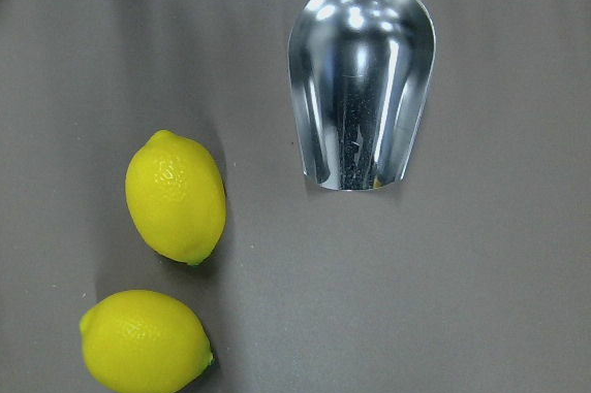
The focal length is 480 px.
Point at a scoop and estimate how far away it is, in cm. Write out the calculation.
Pixel: (363, 99)
Endpoints: (288, 46), (434, 46)
Apparent size = 434 - 288 = 146 px
True size: about 9.6 cm
Distance from the camera = focal length * true size / apparent size = 480 * 9.6 / 146 = 31.6 cm
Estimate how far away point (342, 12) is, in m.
0.317
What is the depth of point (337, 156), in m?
0.337
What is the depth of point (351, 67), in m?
0.323
